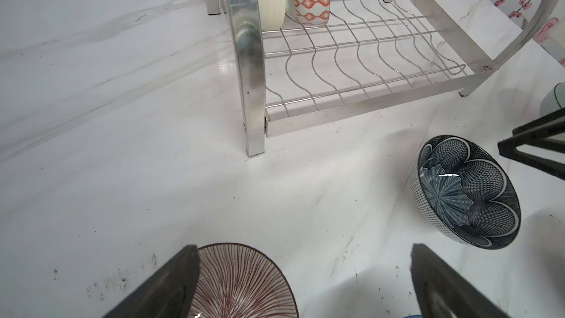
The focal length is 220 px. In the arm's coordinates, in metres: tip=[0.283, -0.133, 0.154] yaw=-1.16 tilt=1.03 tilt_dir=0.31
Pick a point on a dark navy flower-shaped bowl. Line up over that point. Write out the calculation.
Dark navy flower-shaped bowl: at (462, 188)
Spot straight below the gripper: (285, 269)
Error right in the image ≈ 0.225 m
Error up in the image ≈ 0.083 m
Image right, in the arm's axes = (cos(yaw), sin(yaw)) = (cos(-1.16), sin(-1.16)) = (0.399, -0.917)
Image up, in the arm's axes = (-sin(yaw), cos(yaw)) = (0.917, 0.399)
Move = error right · image right + error up · image up = 0.225 · (0.399, -0.917) + 0.083 · (0.917, 0.399) = (0.166, -0.173) m
New position = tip + move = (0.283, -0.133) + (0.166, -0.173) = (0.449, -0.306) m
Distance to move = √(0.166² + (-0.173)²) = 0.240 m
Lined up to begin with (within 0.02 m)? 0.240 ≥ 0.02, so no
